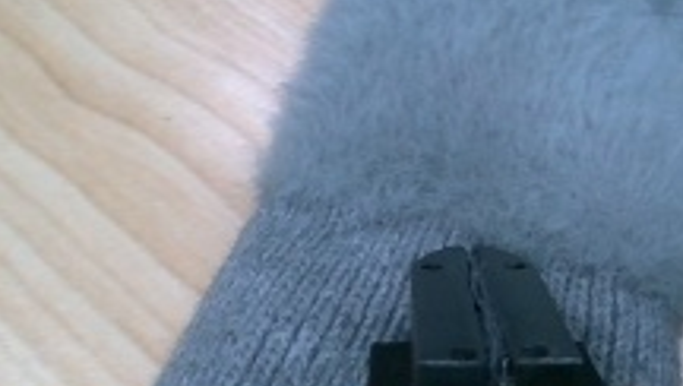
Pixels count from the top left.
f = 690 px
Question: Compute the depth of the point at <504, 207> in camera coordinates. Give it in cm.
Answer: 13.1 cm

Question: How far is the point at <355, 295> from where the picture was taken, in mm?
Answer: 115 mm

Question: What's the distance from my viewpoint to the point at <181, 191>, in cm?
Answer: 15.4 cm

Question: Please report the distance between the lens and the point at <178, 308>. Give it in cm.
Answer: 14.0 cm

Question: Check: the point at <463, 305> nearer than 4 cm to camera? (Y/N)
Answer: N

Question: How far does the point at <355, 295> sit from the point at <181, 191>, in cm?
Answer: 5.7 cm

